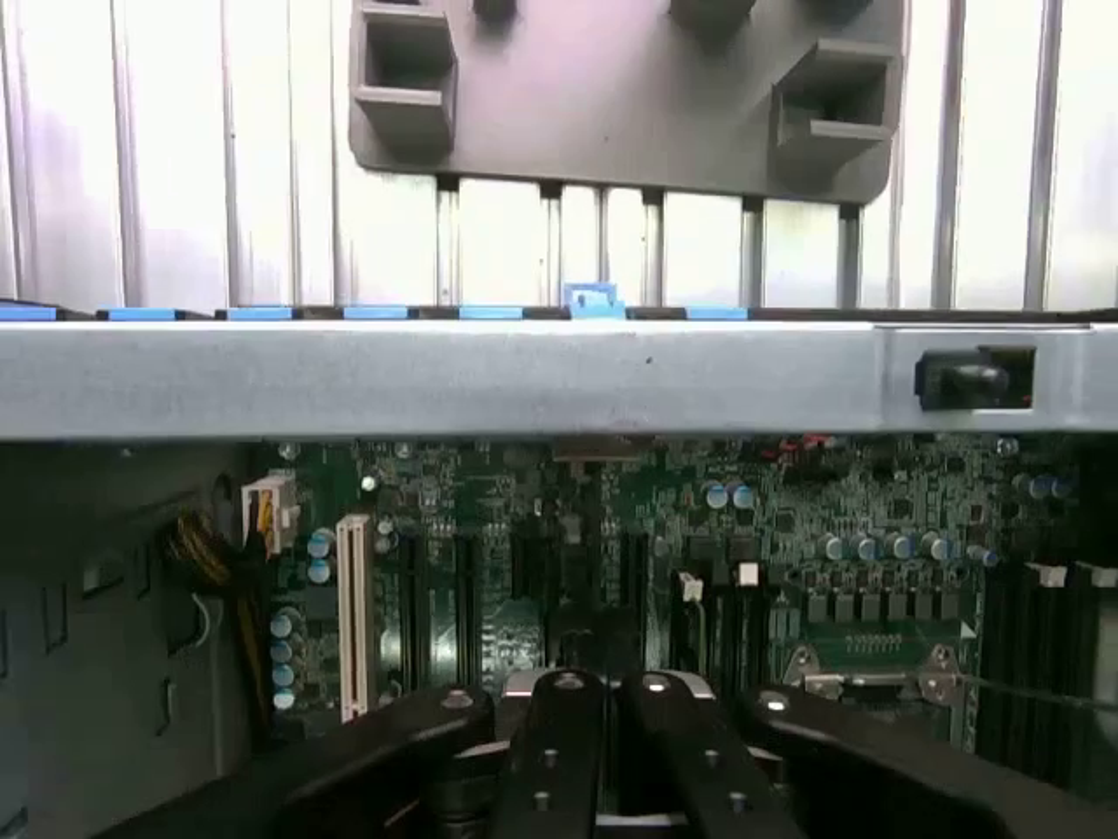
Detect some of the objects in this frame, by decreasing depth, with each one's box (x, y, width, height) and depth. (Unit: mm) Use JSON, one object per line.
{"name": "green motherboard", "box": [260, 435, 818, 315], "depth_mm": 262}
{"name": "gray plastic tray", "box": [349, 0, 554, 205], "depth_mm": 258}

